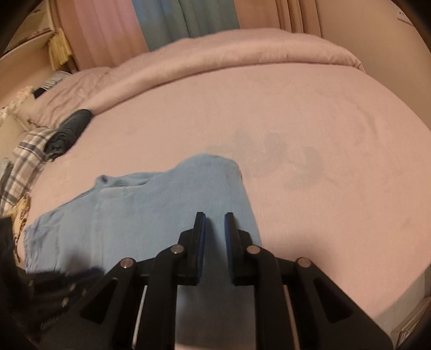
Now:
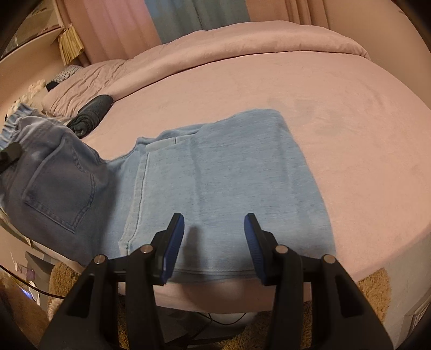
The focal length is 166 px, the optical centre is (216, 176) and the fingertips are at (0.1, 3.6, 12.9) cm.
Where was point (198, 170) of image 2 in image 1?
[145, 227]
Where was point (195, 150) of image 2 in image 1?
[141, 205]
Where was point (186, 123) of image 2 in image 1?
[140, 167]
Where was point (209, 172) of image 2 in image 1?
[154, 231]
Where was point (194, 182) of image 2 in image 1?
[142, 240]
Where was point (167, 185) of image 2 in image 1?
[119, 241]
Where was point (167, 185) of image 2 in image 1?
[118, 241]
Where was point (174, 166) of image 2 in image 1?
[123, 221]
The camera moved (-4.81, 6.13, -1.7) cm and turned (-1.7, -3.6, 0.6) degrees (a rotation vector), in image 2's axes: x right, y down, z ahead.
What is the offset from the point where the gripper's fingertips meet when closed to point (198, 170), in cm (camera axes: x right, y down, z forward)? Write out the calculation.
Match in image 1: (145, 227)
Lens distortion: too large to triangulate
Estimated depth ≈ 18.1 cm
Right of the camera = (x - centre x) × depth / focal length = (198 - 216) × 18.1 / 166 = -2.0 cm
Down from the camera = (y - centre y) × depth / focal length = (170 - 176) × 18.1 / 166 = -0.7 cm
Offset = (right, down, depth) - fingertips = (-2.0, -0.7, 18.1) - (0.1, 3.6, 12.9) = (-2.1, -4.3, 5.2) cm
If I closed now, would that point be between the fingertips? no
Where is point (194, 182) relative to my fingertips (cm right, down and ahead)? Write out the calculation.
Match in image 1: (142, 240)
Lens distortion: too large to triangulate
Estimated depth ≈ 17.5 cm
Right of the camera = (x - centre x) × depth / focal length = (194 - 216) × 17.5 / 166 = -2.3 cm
Down from the camera = (y - centre y) × depth / focal length = (182 - 176) × 17.5 / 166 = 0.6 cm
Offset = (right, down, depth) - fingertips = (-2.3, 0.6, 17.5) - (0.1, 3.6, 12.9) = (-2.4, -3.0, 4.6) cm
If I closed now, would that point be between the fingertips? no
